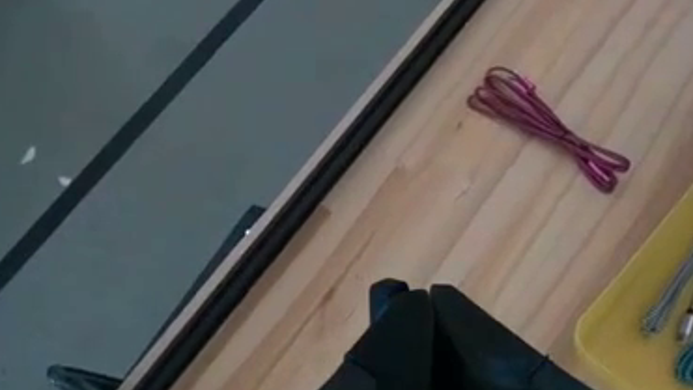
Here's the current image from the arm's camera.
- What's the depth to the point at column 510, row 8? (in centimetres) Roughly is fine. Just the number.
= 64
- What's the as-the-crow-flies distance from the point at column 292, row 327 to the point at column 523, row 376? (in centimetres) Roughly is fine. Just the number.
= 49
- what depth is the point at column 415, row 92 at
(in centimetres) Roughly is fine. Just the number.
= 62
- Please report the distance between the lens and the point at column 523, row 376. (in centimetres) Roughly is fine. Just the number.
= 7
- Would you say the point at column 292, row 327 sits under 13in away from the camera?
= No.
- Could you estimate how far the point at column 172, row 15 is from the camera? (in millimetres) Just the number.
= 1920
